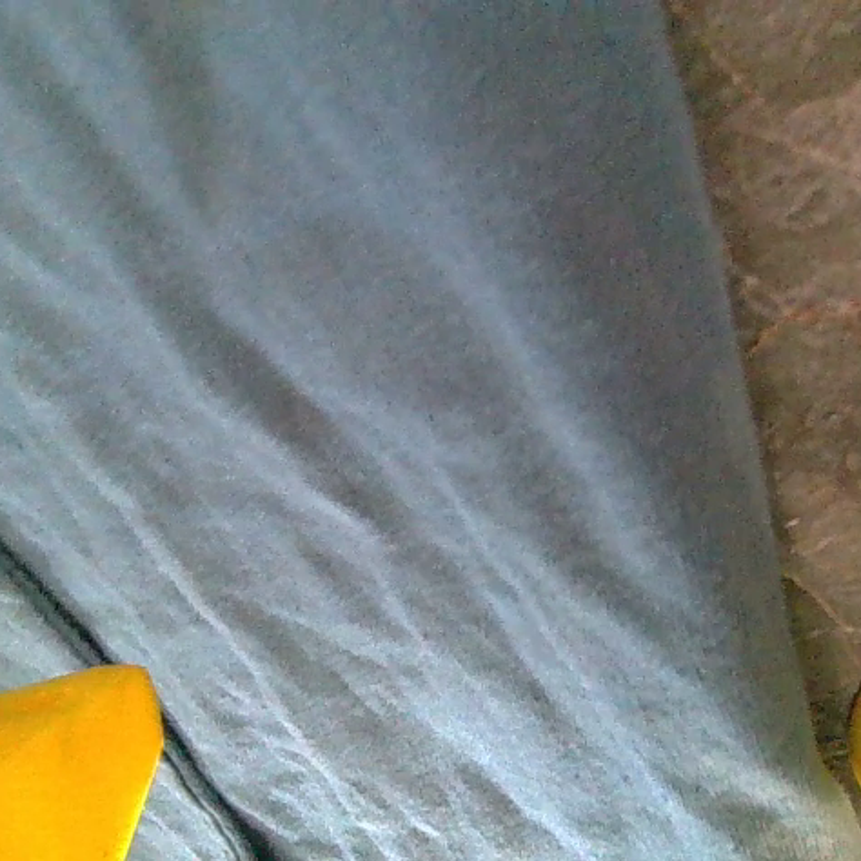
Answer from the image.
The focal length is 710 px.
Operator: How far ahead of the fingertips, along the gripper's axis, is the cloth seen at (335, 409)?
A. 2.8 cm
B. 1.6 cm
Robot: B
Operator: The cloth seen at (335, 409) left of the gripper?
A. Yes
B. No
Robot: A
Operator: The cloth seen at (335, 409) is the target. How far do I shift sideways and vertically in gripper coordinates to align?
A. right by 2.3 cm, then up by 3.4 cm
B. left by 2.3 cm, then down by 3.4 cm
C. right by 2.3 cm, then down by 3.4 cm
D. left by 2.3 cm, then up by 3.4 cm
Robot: D
